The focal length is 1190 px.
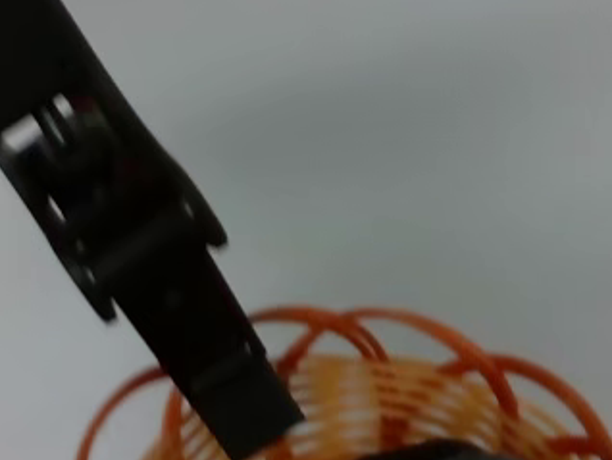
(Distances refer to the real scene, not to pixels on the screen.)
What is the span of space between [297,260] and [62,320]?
0.240ft

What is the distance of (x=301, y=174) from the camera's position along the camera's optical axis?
1.228 ft

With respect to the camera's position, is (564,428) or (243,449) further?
(564,428)

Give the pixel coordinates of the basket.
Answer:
[380,376]

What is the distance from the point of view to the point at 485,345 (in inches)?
13.90

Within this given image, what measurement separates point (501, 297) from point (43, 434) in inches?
5.46

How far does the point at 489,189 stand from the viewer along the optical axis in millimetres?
373

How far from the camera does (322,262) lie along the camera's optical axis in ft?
1.19

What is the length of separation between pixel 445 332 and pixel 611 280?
0.192 feet

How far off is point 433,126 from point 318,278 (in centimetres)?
6.1

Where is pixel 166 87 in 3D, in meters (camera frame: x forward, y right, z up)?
(0.385, -0.045, 0.046)

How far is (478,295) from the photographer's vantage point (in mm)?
360

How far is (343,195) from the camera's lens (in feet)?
1.22

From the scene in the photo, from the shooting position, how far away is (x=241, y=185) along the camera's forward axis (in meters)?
0.37

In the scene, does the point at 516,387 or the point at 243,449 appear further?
the point at 516,387

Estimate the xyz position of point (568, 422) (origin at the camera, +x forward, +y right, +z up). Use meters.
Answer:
(0.347, 0.072, -0.054)

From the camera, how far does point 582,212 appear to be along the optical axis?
0.37m

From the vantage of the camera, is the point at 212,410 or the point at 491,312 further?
the point at 491,312
